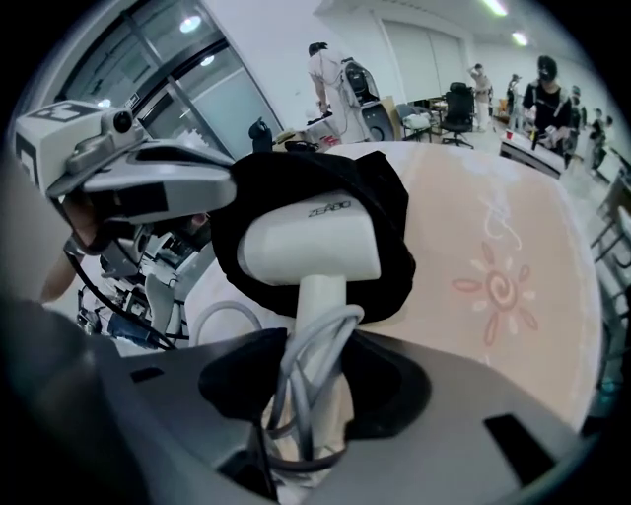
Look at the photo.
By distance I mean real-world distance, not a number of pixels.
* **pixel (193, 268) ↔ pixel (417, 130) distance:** 201 inches
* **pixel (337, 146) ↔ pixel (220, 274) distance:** 22 inches
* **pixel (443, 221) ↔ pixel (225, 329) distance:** 15 inches
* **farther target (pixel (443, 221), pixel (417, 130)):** Pixel (417, 130)
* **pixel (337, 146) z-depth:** 18 inches
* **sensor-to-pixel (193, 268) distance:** 92 inches
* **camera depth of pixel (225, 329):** 8 inches
